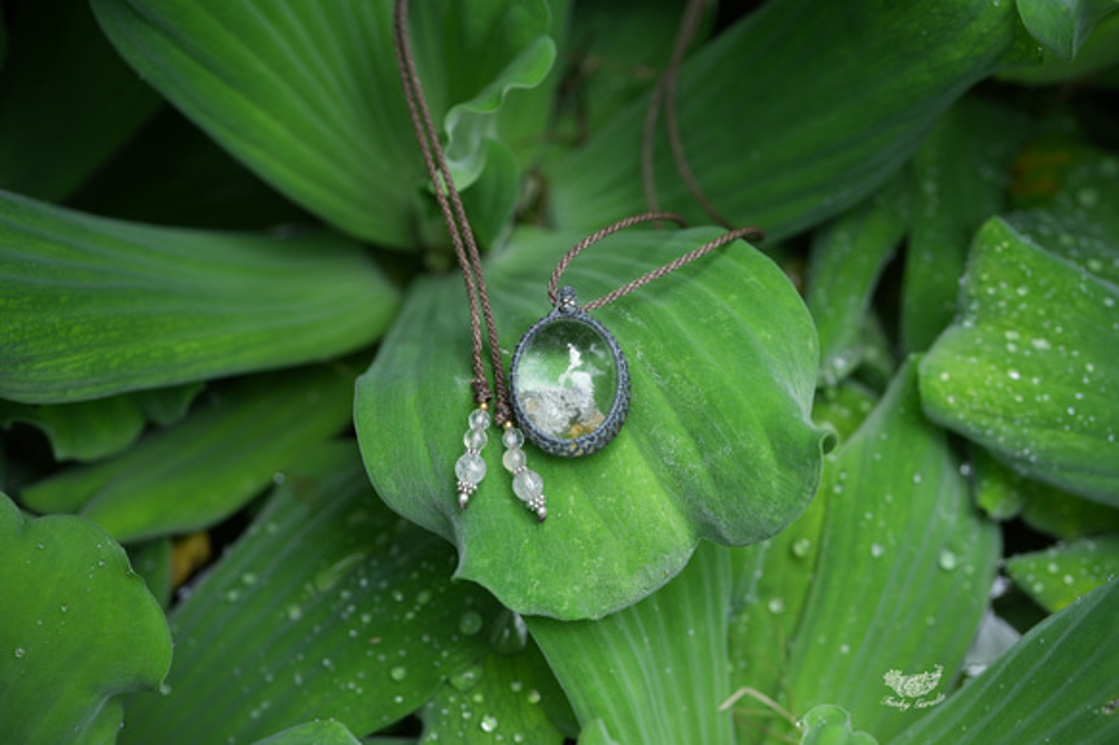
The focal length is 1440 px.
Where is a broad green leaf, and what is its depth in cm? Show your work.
Location: (663, 452)
Edges: (371, 475), (812, 379)
Apparent span = sqrt((812 - 371)^2 + (475 - 379)^2) = 451 px
Physical span ≈ 10.0 cm
Distance = focal length * physical span / apparent span = 1440 * 10.0 / 451 = 31.9 cm
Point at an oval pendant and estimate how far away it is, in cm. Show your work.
Location: (569, 381)
Edges: (563, 288), (574, 456)
Apparent span = sqrt((574 - 563)^2 + (456 - 288)^2) = 168 px
Physical span ≈ 3.7 cm
Distance = focal length * physical span / apparent span = 1440 * 3.7 / 168 = 31.7 cm
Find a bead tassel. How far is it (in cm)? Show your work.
Location: (473, 456)
Edges: (463, 507), (480, 408)
Apparent span = sqrt((480 - 463)^2 + (507 - 408)^2) = 100 px
Physical span ≈ 2.2 cm
Distance = focal length * physical span / apparent span = 1440 * 2.2 / 100 = 31.7 cm
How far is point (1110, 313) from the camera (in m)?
0.377
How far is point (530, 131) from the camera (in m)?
0.445
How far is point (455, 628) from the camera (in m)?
0.368
